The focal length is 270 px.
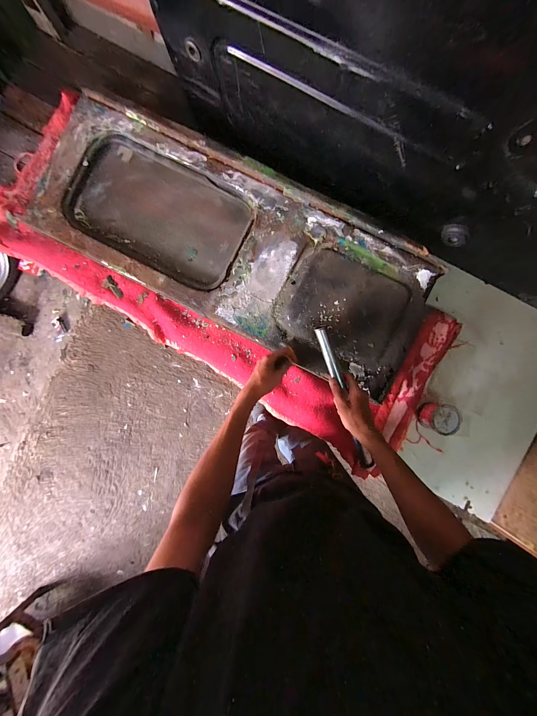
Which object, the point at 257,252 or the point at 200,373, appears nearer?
the point at 257,252

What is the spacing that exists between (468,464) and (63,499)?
1.79 meters

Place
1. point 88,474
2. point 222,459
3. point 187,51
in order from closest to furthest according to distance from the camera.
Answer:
point 222,459, point 187,51, point 88,474

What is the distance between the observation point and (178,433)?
1375 millimetres

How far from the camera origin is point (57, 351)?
1.50 m

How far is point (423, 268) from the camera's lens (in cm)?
62.8

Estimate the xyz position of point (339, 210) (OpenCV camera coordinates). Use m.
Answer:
(0.167, -0.349, 0.625)

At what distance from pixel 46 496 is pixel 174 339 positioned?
4.417 ft

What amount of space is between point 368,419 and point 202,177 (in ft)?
2.23

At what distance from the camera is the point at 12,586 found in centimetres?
134.2

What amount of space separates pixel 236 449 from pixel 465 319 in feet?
2.20

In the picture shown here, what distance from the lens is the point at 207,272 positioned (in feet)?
2.19

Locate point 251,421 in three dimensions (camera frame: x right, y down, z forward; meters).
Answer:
(-0.087, 0.326, 1.352)

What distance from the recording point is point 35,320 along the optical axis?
1.50m

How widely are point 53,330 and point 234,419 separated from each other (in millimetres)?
1534

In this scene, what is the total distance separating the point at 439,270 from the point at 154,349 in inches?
50.04

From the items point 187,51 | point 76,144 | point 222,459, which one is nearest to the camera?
point 222,459

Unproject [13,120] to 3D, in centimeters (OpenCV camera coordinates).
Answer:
(-71.4, -66.6, 74.3)

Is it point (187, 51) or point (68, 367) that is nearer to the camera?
point (187, 51)

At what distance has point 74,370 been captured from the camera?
138.3 centimetres

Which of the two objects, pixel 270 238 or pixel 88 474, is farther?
pixel 88 474

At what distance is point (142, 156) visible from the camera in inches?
26.03

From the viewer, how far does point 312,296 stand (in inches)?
25.40
